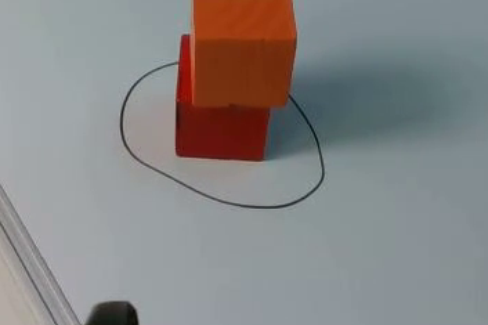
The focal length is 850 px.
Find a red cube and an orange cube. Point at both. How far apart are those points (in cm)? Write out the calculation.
Red cube: pixel (219, 133), depth ≈ 46.1 cm
Orange cube: pixel (244, 46), depth ≈ 40.1 cm
Offset in the image plane ≈ 4.3 cm
Depth offset = 46.1 - 40.1 = 6.0 cm
Total distance = √(offset in the image plane² + depth offset²) = √(4.3² + 6.0²) = 7.4 cm
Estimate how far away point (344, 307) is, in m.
0.418
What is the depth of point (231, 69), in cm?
41.4
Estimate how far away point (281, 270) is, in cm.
43.1
